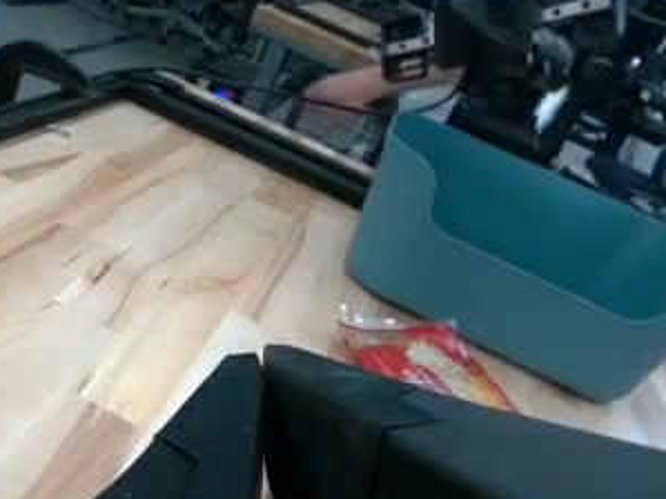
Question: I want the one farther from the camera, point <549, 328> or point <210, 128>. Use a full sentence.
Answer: Between point <549, 328> and point <210, 128>, the one lying at greater depth is point <210, 128>.

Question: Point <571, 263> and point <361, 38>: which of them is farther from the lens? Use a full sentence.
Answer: Given point <571, 263> and point <361, 38>, the farther one from the lens is point <361, 38>.

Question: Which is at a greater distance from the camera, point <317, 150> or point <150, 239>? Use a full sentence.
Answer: Seen from the camera, of point <317, 150> and point <150, 239> the further one is point <317, 150>.

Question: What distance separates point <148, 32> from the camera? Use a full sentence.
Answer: Relative to the camera, point <148, 32> sits at a depth of 133.1 inches.

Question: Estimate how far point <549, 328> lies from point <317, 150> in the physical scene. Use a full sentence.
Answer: Point <549, 328> lies at a distance from point <317, 150> of about 13.5 inches.

